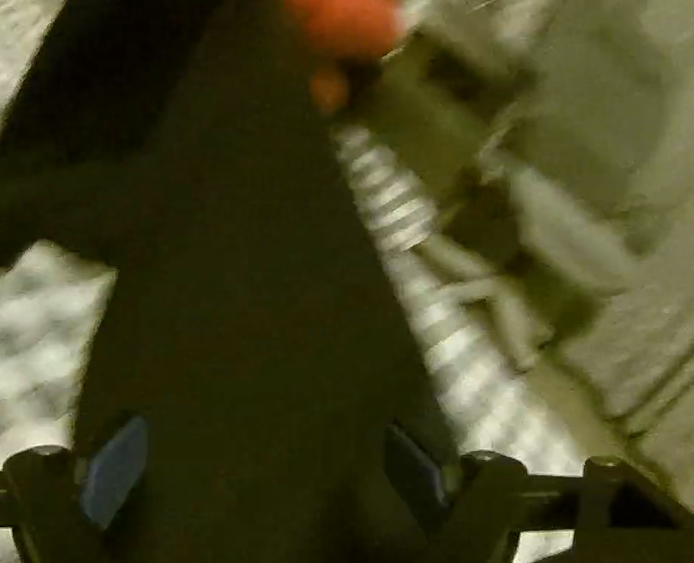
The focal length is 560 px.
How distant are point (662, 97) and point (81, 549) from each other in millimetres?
1973

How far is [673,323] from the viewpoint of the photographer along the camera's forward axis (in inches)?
62.38

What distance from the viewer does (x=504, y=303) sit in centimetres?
158.5

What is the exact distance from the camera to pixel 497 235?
178.2 centimetres

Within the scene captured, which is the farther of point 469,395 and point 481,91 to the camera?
point 481,91

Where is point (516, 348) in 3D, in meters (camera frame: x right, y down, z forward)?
(0.473, 0.181, 1.504)

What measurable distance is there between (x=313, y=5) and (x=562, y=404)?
1387mm

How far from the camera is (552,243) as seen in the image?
1.29 meters

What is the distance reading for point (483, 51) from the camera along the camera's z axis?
1481 millimetres

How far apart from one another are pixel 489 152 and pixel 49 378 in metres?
1.50

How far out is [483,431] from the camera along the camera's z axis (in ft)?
1.20

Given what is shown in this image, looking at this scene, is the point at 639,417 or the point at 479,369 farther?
the point at 639,417

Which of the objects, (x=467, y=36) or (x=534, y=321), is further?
(x=534, y=321)

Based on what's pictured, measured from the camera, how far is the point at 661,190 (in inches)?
63.31

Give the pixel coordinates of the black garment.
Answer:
(246, 242)

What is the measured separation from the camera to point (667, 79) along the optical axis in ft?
5.15

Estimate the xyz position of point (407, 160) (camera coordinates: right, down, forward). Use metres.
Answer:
(0.088, -0.171, 0.783)

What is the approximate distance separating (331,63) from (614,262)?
92.7cm
